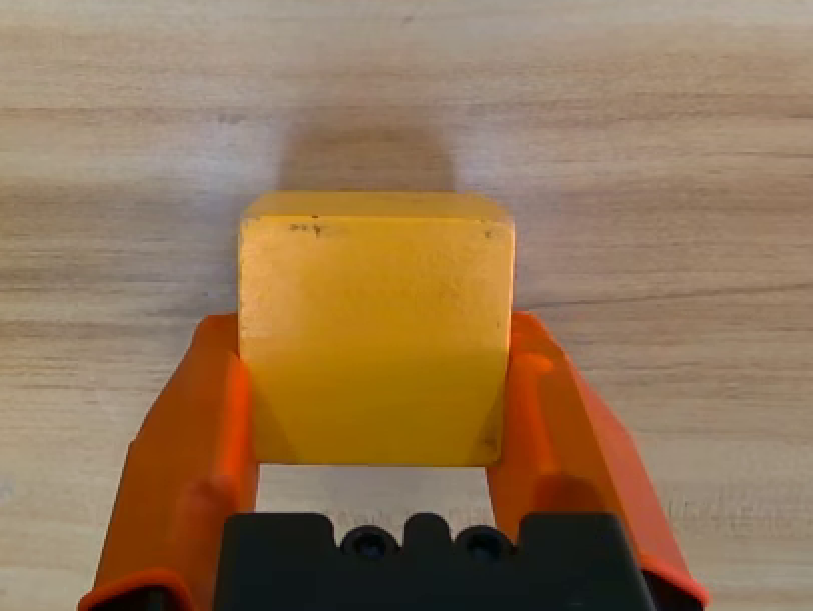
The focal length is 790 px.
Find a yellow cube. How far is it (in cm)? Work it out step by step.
Location: (373, 293)
Edges: (238, 325), (508, 330)
Size in the image = √((508 − 238)² + (330 − 325)²) = 270 px
Actual size ≈ 4.1 cm
Depth = focal length × actual size / size in the image = 790 × 4.1 / 270 = 12.0 cm
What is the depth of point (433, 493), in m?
0.18
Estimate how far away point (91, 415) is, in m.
0.18
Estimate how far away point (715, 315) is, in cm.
17.1
